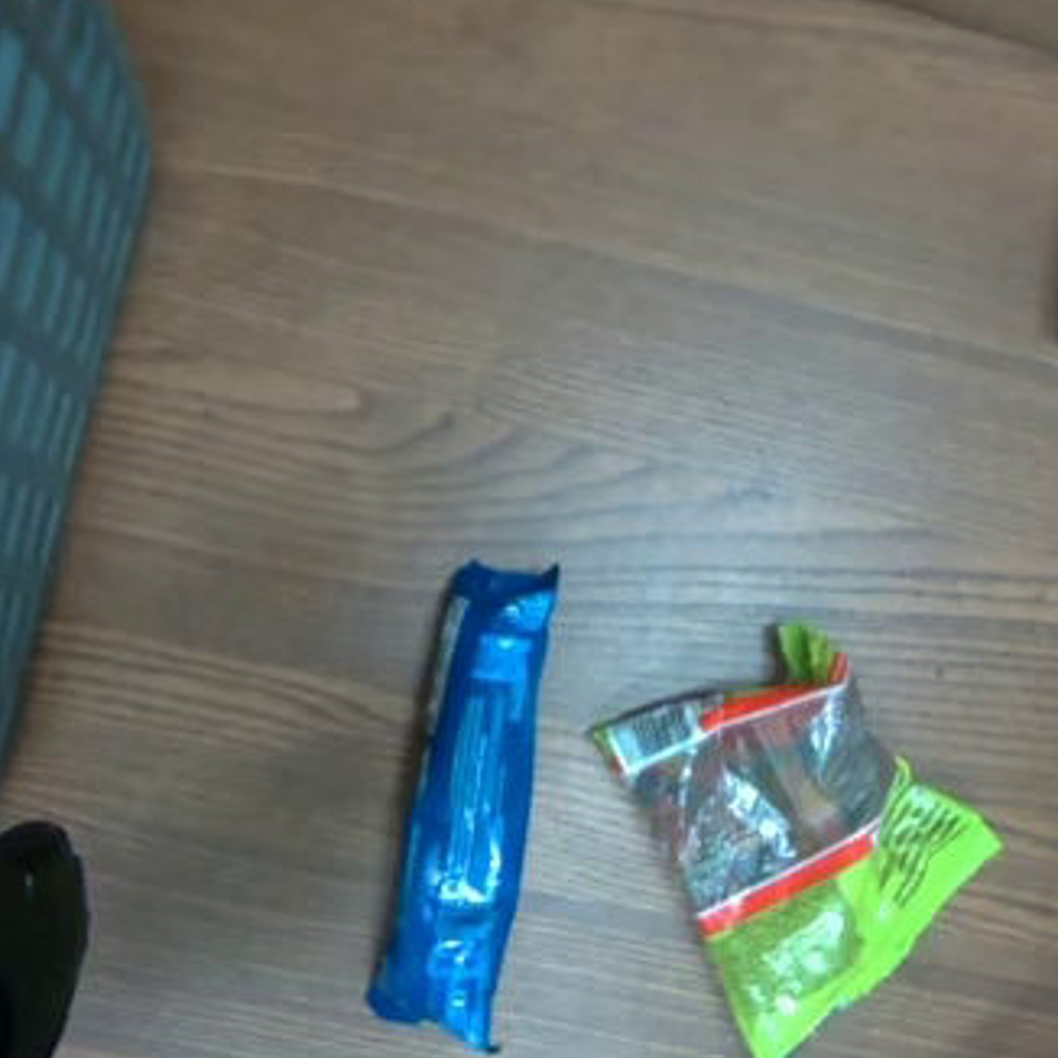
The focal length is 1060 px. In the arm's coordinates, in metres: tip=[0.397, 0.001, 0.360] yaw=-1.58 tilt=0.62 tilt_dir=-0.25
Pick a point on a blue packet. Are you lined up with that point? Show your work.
Blue packet: pixel (465, 845)
Going straight down, the gripper lands at: (474, 712)
Offset right in the picture ~ -0.002 m
Offset up in the picture ~ -0.051 m
Picture right, in the arm's axes = (cos(yaw), sin(yaw)) = (cos(-1.58), sin(-1.58)) = (-0.009, -1.000)
Picture up, in the arm's axes = (-sin(yaw), cos(yaw)) = (1.000, -0.009)
Move = offset right * picture right + offset up * picture up = -0.002 * (-0.009, -1.000) + (-0.051) * (1.000, -0.009) = (-0.051, 0.002) m
New position = tip + move = (0.397, 0.001) + (-0.051, 0.002) = (0.346, 0.003) m
Length of the move = sqrt((-0.051)**2 + 0.002**2) = 0.051 m
Lined up (within 0.02 m)? 0.051 >= 0.02, so no
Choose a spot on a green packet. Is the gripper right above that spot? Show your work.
Green packet: pixel (825, 851)
Going straight down, the gripper lands at: (474, 712)
Offset right in the picture ~ 0.142 m
Offset up in the picture ~ -0.054 m
Picture right, in the arm's axes = (cos(yaw), sin(yaw)) = (cos(-1.58), sin(-1.58)) = (-0.009, -1.000)
Picture up, in the arm's axes = (-sin(yaw), cos(yaw)) = (1.000, -0.009)
Move = offset right * picture right + offset up * picture up = 0.142 * (-0.009, -1.000) + (-0.054) * (1.000, -0.009) = (-0.055, -0.142) m
New position = tip + move = (0.397, 0.001) + (-0.055, -0.142) = (0.342, -0.141) m
Length of the move = sqrt((-0.055)**2 + (-0.142)**2) = 0.152 m
Lined up (within 0.02 m)? 0.152 >= 0.02, so no
